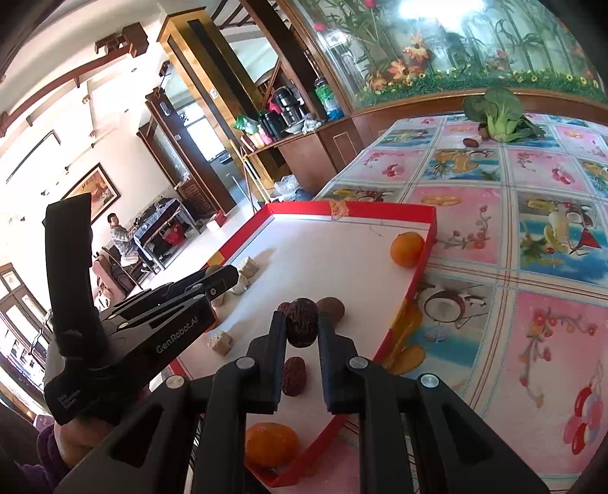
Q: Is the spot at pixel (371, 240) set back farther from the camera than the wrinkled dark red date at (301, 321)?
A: Yep.
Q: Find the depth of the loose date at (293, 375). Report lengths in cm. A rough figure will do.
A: About 15 cm from the camera.
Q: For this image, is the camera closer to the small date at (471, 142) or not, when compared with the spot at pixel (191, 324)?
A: Nope.
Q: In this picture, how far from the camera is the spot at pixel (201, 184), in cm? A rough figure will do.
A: Around 330 cm.
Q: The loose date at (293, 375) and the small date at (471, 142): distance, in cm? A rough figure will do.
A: Straight line: 43 cm.
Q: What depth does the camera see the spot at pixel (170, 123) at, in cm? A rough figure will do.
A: The camera is 267 cm from the spot at pixel (170, 123).
